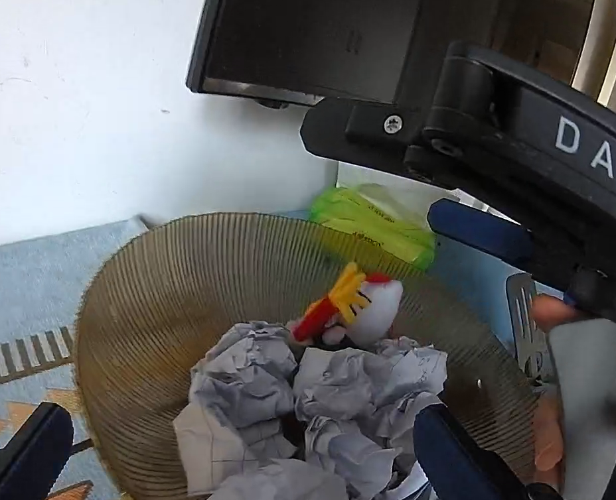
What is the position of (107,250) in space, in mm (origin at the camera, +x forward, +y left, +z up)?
(344, 183, 1)

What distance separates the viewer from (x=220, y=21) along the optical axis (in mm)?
233

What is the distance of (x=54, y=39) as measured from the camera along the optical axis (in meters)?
0.233

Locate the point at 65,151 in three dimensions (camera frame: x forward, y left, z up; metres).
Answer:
(0.292, 0.198, 0.088)

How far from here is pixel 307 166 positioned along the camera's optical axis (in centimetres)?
51.9

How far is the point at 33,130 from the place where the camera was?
260 millimetres

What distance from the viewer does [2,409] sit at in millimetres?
184

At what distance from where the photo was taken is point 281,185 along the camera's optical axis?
0.507 meters

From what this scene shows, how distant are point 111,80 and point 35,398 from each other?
9.90 inches

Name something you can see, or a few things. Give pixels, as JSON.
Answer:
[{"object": "small white plush toy", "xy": [368, 311]}, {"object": "gold wire basket", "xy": [145, 324]}]

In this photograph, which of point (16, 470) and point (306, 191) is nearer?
point (16, 470)

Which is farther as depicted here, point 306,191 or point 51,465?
point 306,191

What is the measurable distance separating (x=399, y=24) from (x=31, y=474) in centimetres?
41.6

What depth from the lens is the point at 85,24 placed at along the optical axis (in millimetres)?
244

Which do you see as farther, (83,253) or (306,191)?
(306,191)

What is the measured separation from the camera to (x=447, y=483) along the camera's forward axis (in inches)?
3.25

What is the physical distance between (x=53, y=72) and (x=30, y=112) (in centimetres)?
3.6

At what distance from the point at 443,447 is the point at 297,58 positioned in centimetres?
27.9
